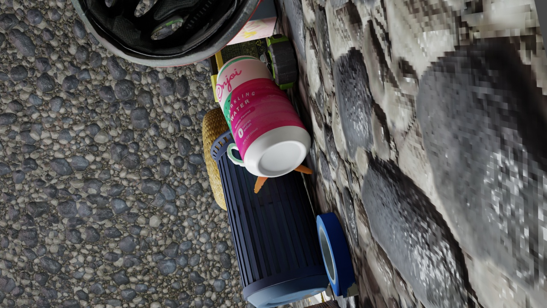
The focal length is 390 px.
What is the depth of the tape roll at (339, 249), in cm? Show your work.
Endpoints: (326, 213), (346, 297)
Actual size ≈ 9.8 cm
Size in pixels = √((346 − 326)² + (297 − 213)²) = 86 px
Distance = focal length × actual size ÷ size in pixels = 390 × 9.8 ÷ 86 = 44.4 cm
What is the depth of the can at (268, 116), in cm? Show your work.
Endpoints: (223, 64), (285, 174)
Actual size ≈ 16.8 cm
Size in pixels = √((285 − 223)² + (174 − 64)²) = 126 px
Distance = focal length × actual size ÷ size in pixels = 390 × 16.8 ÷ 126 = 52.0 cm
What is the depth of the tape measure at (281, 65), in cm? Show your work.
Endpoints: (278, 34), (289, 88)
Actual size ≈ 7.0 cm
Size in pixels = √((289 − 278)² + (88 − 34)²) = 55 px
Distance = focal length × actual size ÷ size in pixels = 390 × 7.0 ÷ 55 = 49.6 cm
